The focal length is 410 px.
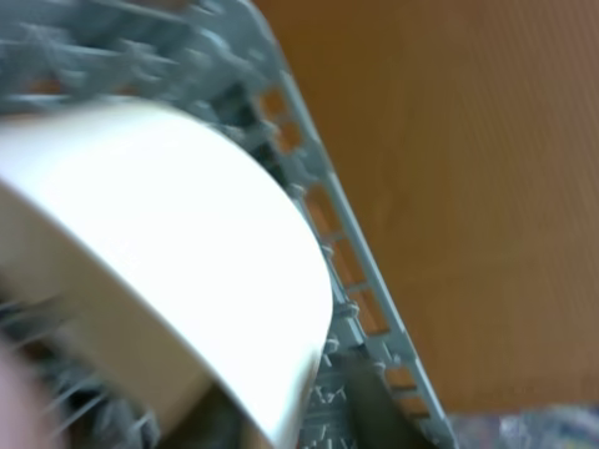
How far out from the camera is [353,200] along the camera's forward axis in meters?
0.529

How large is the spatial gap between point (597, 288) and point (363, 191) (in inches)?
11.27

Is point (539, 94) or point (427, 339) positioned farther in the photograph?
point (427, 339)

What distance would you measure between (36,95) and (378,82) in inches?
13.94

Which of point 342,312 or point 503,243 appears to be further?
point 503,243

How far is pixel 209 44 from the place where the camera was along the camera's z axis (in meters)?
0.344

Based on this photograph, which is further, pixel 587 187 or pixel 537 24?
pixel 587 187

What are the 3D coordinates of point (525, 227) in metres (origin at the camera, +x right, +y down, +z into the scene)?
(0.259, 0.003, 0.464)

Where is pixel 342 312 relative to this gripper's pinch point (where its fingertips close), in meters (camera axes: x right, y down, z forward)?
(0.041, 0.047, 0.283)

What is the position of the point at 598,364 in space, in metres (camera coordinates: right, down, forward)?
(0.358, 0.168, 0.484)

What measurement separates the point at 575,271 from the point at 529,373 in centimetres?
15.2

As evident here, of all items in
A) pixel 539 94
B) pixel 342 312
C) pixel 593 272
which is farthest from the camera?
pixel 593 272

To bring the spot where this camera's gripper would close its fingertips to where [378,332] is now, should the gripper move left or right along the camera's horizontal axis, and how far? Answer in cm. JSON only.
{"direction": "right", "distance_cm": 7.6}

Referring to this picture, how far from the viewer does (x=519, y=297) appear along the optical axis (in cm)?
49.2

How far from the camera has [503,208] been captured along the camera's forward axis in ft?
1.528

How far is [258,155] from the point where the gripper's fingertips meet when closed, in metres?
0.297

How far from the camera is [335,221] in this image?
1.244 feet

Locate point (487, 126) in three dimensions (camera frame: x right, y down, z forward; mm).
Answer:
(207, -108, 445)

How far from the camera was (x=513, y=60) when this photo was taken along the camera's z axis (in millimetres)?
416

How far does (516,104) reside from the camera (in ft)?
1.403

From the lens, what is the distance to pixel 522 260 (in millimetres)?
476

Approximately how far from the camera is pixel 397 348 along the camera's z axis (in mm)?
377

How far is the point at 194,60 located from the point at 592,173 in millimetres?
414

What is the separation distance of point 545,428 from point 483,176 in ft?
1.173

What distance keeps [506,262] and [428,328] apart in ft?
0.448

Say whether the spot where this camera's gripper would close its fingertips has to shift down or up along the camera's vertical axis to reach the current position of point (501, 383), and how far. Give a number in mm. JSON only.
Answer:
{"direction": "down", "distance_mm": 177}

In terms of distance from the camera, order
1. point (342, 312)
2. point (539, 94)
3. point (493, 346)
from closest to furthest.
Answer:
point (342, 312) → point (539, 94) → point (493, 346)
